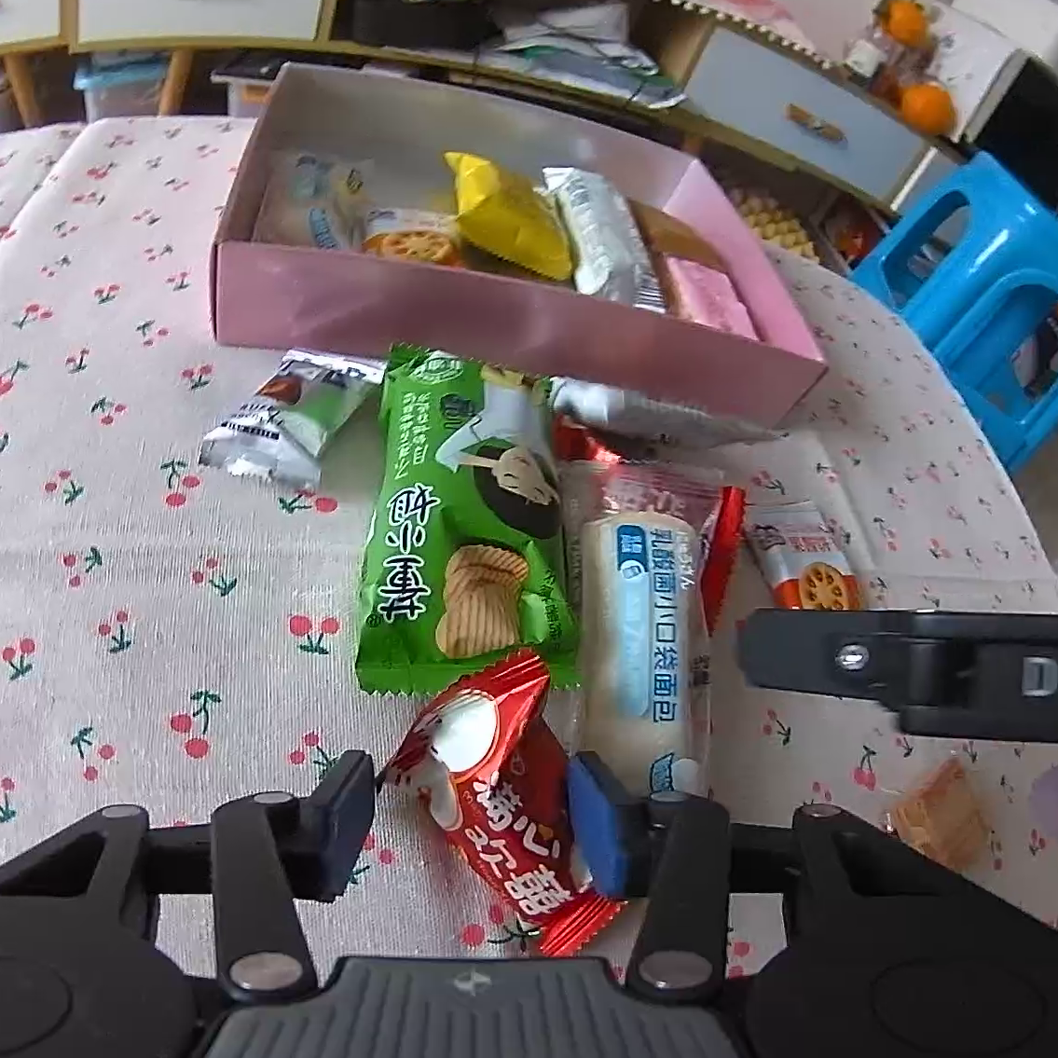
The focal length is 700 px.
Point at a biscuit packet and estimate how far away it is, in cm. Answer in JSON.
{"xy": [462, 564], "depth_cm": 16.5}
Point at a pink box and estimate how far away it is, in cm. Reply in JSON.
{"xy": [353, 303], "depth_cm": 21.8}
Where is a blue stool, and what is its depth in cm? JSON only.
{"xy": [1016, 261], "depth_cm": 62.5}
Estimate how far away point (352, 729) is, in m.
0.18
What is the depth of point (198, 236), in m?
0.26
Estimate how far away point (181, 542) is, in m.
0.19
